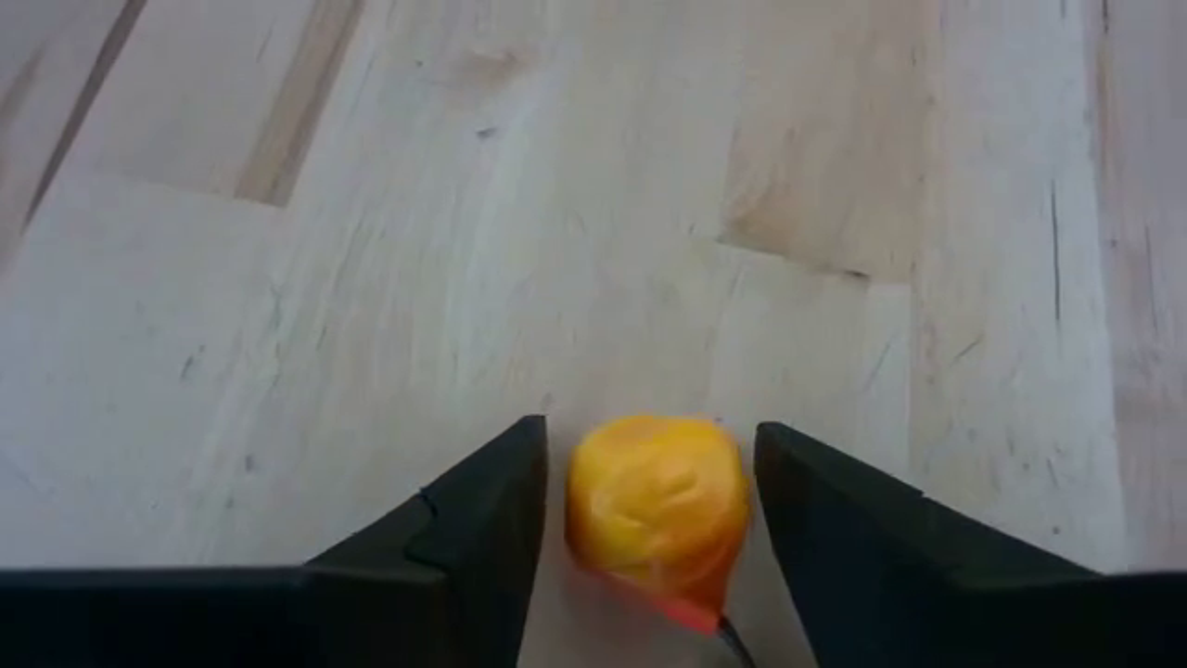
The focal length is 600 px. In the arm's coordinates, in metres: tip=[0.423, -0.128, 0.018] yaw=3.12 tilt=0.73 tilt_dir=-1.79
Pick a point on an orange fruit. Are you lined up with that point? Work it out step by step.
Orange fruit: pixel (653, 505)
Where the gripper would land if lowered vertically: (654, 444)
Gap right in the picture ≈ -0.006 m
Gap up in the picture ≈ -0.012 m
Picture right, in the arm's axes = (cos(yaw), sin(yaw)) = (cos(3.12), sin(3.12)) = (-1.000, 0.022)
Picture up, in the arm's axes = (-sin(yaw), cos(yaw)) = (-0.022, -1.000)
Move = gap right × picture right + gap up × picture up = -0.006 × (-1.000, 0.022) + (-0.012) × (-0.022, -1.000) = (0.006, 0.012) m
Target = tip + move = (0.423, -0.128) + (0.006, 0.012) = (0.429, -0.116) m
Distance to move = √(0.006² + 0.012²) = 0.013 m
Lined up (within 0.02 m)? 0.013 < 0.02, so yes
